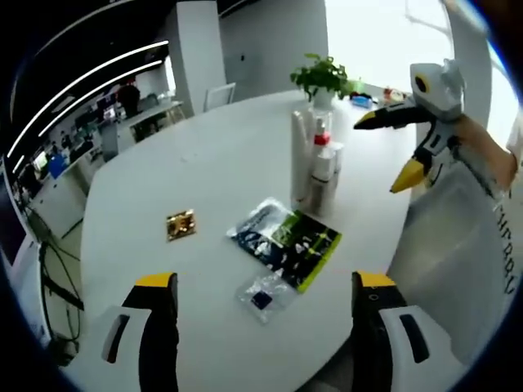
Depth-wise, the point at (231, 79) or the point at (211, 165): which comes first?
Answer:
point at (211, 165)
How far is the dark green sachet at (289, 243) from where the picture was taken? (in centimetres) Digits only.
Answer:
26.5
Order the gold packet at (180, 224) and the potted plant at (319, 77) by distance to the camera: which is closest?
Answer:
gold packet
